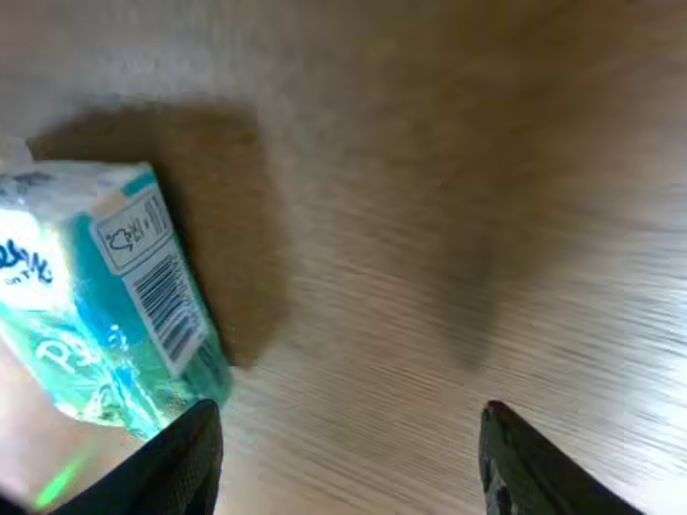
is point <415, 245> further away than 5 cm from cam
True or false? -> true
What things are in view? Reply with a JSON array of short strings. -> ["teal and white packet", "brown wood-like surface", "two black gripper fingers"]
Is it more than 16 cm from the camera to the barcode at <172, 316>? True or false? -> false
Estimate the camera's range to point <110, 366>. -> approximately 10.5 cm
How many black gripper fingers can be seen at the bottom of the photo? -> Two fingers
I'm wondering how far the barcode at <172, 316> is from point <394, 245>. -> approximately 5.9 cm
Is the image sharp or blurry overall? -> The image is rather blurry and soft overall.
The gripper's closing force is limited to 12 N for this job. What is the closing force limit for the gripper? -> 12 N
